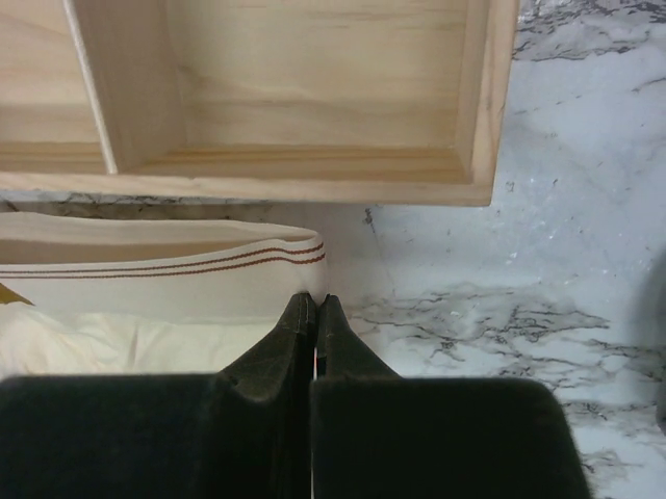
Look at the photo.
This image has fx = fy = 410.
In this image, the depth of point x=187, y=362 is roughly 21.3 cm.
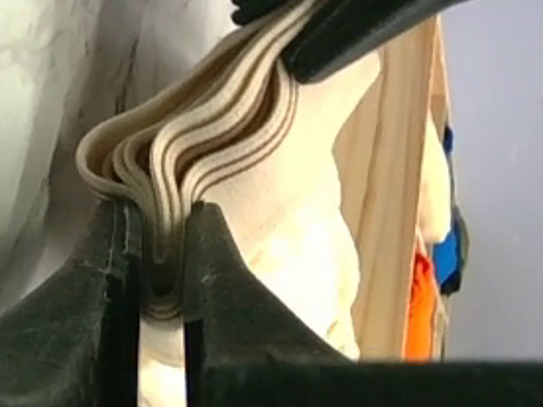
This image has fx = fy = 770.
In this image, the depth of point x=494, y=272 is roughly 78.9 cm.
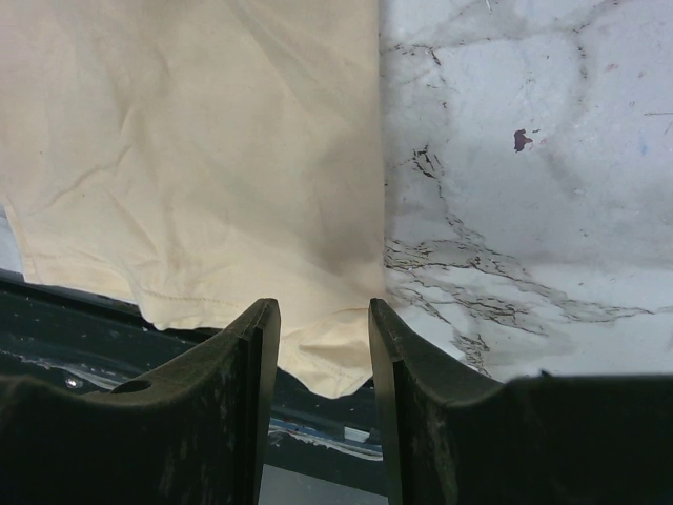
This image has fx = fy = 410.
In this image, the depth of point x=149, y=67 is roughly 14.8 cm.
